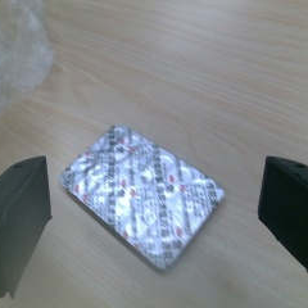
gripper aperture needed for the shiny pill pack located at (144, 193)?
60 mm
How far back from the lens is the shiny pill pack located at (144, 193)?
163 mm
